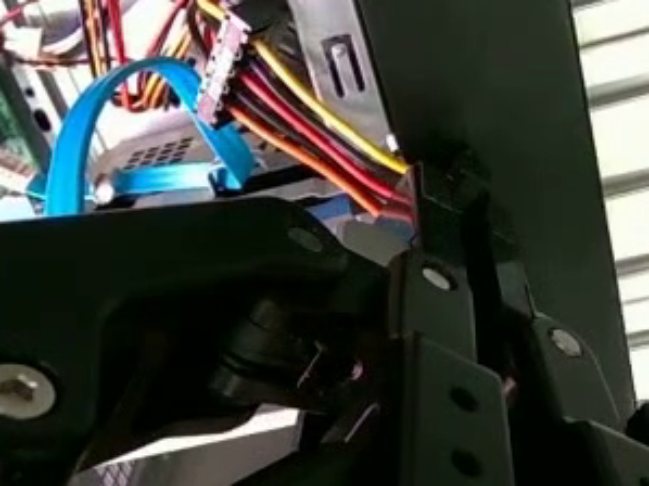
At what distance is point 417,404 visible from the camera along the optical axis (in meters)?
0.088

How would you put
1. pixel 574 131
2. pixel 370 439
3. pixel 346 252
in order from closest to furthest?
pixel 370 439 < pixel 346 252 < pixel 574 131

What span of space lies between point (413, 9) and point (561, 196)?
0.046 metres

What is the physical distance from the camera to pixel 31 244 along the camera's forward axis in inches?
3.61

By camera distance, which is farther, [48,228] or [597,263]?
[597,263]

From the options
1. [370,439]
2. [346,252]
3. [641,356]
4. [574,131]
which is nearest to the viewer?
[370,439]

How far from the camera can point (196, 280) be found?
10.0 centimetres

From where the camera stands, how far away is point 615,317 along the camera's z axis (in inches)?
6.98

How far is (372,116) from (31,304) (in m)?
0.094

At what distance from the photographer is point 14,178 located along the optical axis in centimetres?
29.2

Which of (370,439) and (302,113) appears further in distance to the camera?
(302,113)

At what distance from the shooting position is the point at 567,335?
0.122 m

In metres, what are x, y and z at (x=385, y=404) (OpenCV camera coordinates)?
(0.007, 0.018, 0.094)

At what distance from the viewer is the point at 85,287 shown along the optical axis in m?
0.090

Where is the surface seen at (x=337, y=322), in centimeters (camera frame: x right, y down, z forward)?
(0.2, 1.1, 11.5)

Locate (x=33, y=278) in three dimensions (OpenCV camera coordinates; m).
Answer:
(-0.029, 0.004, 0.087)

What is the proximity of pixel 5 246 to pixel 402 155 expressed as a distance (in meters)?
0.092

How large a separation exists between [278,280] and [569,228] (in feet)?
0.267

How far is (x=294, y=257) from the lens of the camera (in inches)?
4.39

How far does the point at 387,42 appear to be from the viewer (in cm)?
15.6

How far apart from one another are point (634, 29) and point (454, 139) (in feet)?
0.637

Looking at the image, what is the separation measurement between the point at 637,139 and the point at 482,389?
276 millimetres
